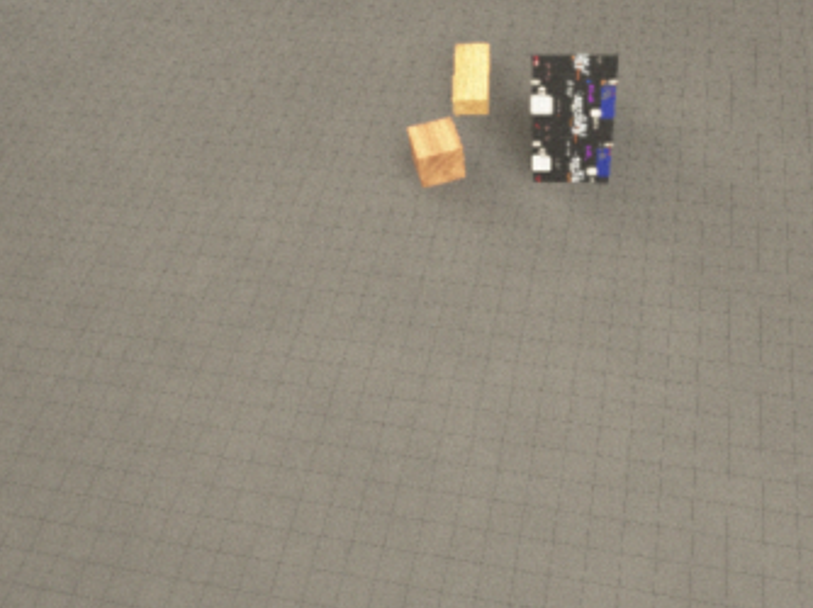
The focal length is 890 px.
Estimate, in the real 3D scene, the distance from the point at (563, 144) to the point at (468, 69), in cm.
13 centimeters
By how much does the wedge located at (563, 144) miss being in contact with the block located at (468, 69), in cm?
4 centimeters
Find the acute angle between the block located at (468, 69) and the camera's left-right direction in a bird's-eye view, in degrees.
86°
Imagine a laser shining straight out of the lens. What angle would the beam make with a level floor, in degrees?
54°
